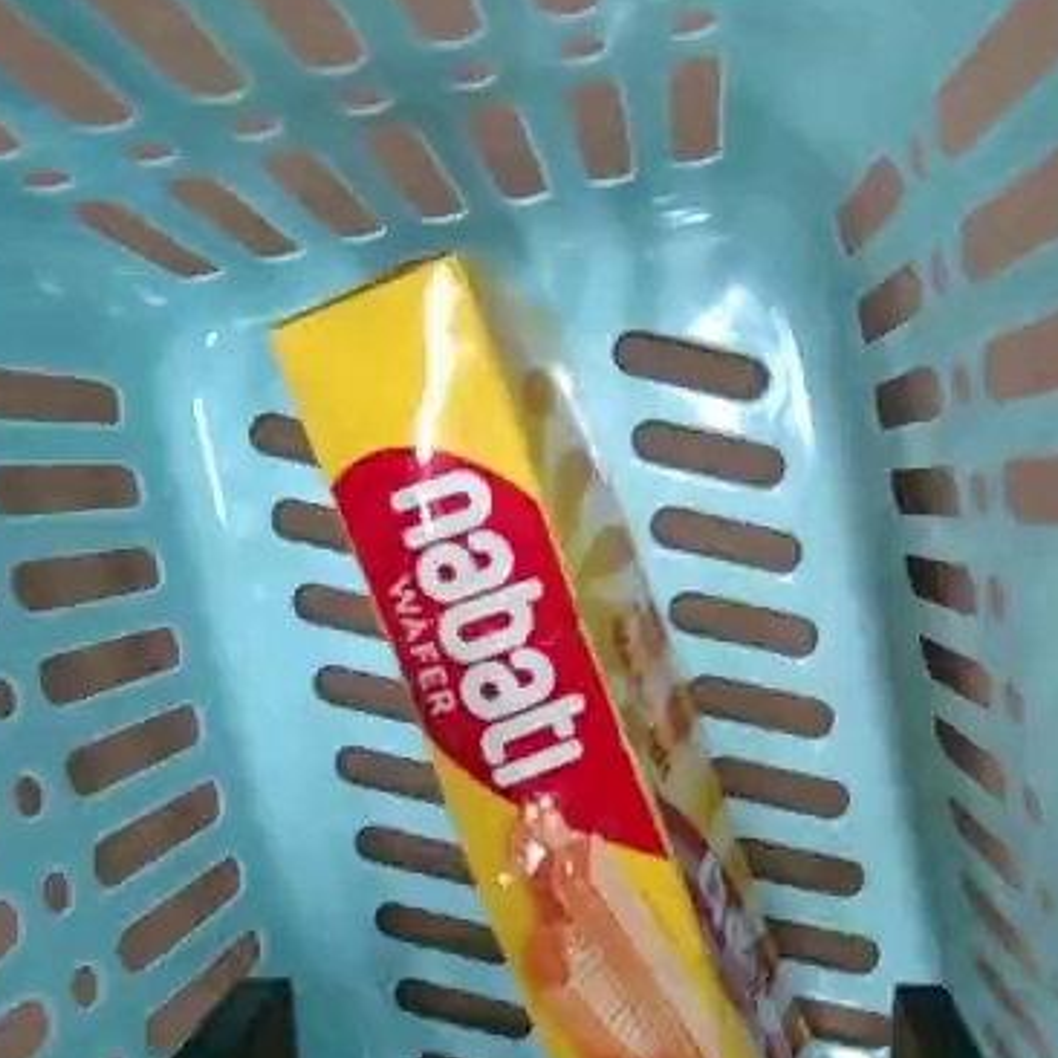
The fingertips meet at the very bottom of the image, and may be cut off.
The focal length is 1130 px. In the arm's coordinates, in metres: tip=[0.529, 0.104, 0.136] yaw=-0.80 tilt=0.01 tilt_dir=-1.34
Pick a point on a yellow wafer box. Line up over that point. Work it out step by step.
Yellow wafer box: at (536, 894)
Where the gripper would land: (612, 900)
Offset right in the picture ≈ -0.014 m
Offset up in the picture ≈ 0.001 m
Picture right, in the arm's axes = (cos(yaw), sin(yaw)) = (cos(-0.80), sin(-0.80)) = (0.697, -0.717)
Picture up, in the arm's axes = (-sin(yaw), cos(yaw)) = (0.717, 0.697)
Move = offset right × picture right + offset up × picture up = -0.014 × (0.697, -0.717) + 0.001 × (0.717, 0.697) = (-0.009, 0.011) m
Target = tip + move = (0.529, 0.104) + (-0.009, 0.011) = (0.520, 0.115) m
Distance to move = √((-0.009)² + 0.011²) = 0.014 m
Lined up to begin with (within 0.02 m)? 0.014 < 0.02, so yes
